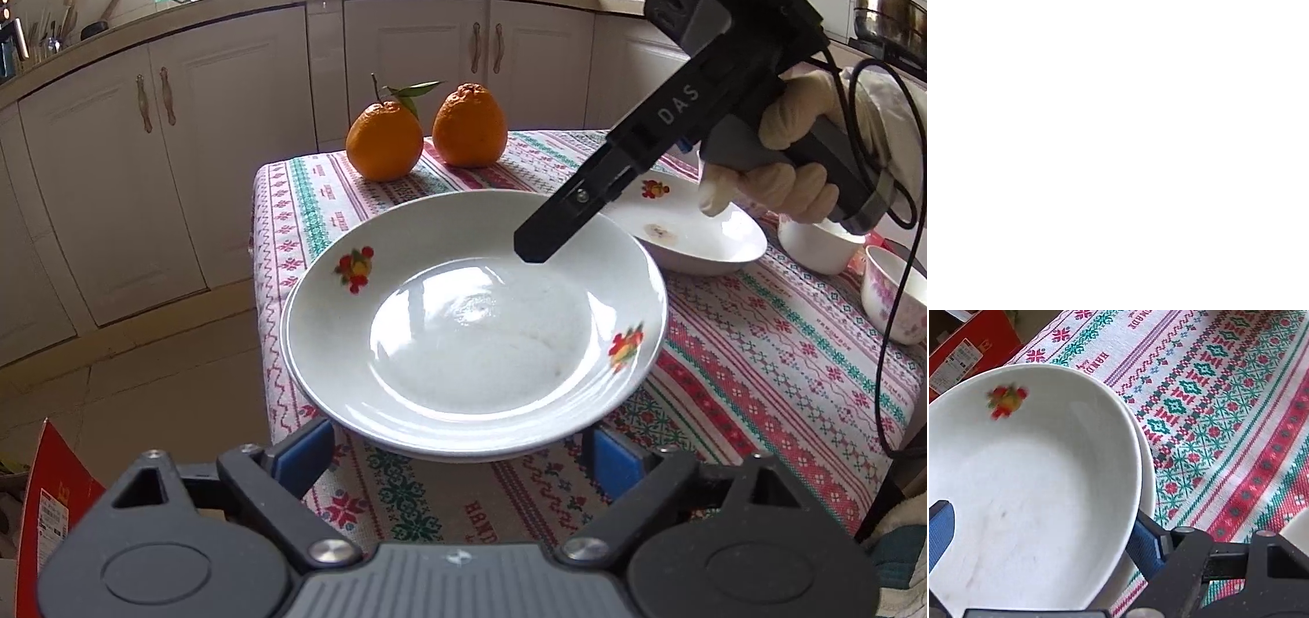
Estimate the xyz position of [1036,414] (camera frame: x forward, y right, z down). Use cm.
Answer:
(20.0, -4.5, -2.8)

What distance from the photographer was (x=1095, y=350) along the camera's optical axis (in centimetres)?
26.4

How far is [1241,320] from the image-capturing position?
9.84 inches

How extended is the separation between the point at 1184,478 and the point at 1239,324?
127 mm

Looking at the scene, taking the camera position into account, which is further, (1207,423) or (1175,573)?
(1207,423)

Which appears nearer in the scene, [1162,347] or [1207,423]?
[1207,423]

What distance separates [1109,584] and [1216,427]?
0.415 feet

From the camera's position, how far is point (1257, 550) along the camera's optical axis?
87 millimetres

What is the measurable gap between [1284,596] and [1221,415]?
0.166 metres

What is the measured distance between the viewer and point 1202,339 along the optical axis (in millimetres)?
248

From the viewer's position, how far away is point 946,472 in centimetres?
20.7

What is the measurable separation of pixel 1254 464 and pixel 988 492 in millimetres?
149

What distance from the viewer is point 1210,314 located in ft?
0.846

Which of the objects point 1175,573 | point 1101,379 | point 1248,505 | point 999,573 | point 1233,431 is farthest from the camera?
point 1101,379

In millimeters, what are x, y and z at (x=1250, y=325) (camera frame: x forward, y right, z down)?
(246, 100, -96)

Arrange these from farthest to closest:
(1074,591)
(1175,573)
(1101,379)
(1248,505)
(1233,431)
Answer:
(1101,379)
(1233,431)
(1248,505)
(1074,591)
(1175,573)

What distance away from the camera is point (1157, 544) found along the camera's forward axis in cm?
11.0

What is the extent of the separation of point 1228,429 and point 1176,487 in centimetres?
4.8

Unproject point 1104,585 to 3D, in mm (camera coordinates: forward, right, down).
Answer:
(126, -4, 43)

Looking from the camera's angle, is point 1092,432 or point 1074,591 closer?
point 1074,591

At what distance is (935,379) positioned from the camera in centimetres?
68.2

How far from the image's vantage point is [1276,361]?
0.745 feet

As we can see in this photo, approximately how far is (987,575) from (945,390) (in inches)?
26.44
